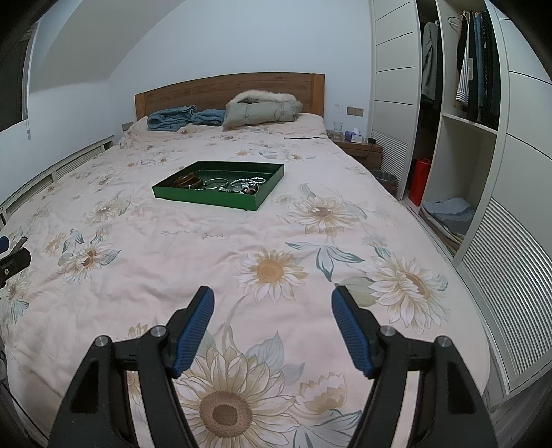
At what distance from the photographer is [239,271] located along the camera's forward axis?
288 millimetres

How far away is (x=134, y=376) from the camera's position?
0.153 meters

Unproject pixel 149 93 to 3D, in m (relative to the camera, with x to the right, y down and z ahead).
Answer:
(-1.224, -1.378, 1.491)

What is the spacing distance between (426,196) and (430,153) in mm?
351

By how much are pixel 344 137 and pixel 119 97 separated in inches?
93.10

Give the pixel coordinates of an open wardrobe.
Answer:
[459, 138]

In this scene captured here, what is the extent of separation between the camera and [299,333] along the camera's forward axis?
0.690 feet

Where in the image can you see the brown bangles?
(188, 181)

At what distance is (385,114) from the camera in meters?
1.383

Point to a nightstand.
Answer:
(362, 148)

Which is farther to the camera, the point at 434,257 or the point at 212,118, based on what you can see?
the point at 212,118

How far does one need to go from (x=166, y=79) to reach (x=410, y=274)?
2297mm

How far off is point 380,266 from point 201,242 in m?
0.285

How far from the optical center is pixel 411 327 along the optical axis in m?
0.191

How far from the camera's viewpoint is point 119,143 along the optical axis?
51.39 inches

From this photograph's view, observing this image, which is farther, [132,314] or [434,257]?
[434,257]

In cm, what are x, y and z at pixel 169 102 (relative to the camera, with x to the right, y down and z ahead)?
(-98.9, -123.6, 156.7)

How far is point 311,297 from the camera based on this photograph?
246 millimetres

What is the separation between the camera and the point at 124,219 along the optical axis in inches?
15.94

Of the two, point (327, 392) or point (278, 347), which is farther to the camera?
point (278, 347)
